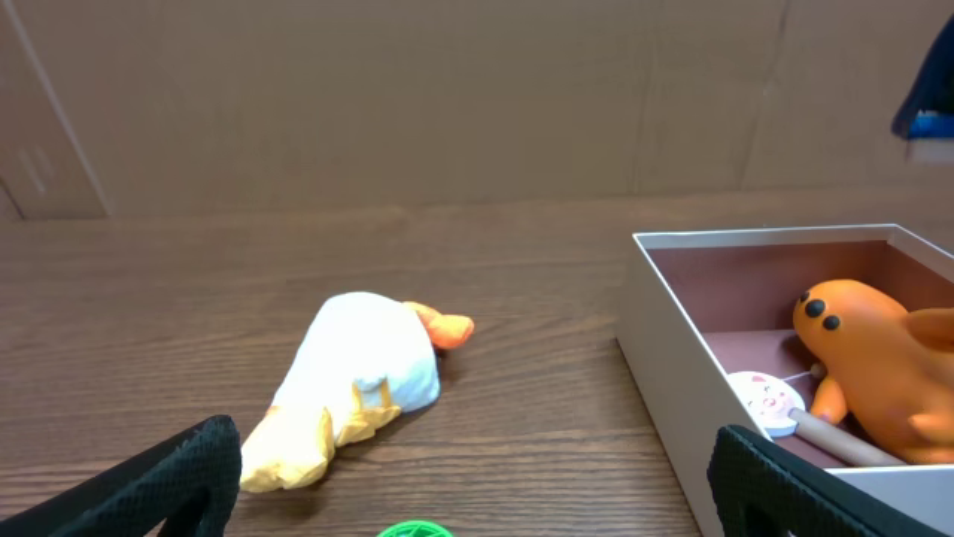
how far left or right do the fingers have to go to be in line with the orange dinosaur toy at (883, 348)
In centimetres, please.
23.9 cm right.

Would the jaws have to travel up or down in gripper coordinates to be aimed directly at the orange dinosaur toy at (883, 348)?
Down.

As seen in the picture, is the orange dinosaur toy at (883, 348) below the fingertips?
No.

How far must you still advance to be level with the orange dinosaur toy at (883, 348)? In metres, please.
Approximately 0.163 m.

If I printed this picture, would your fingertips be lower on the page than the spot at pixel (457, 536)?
No.

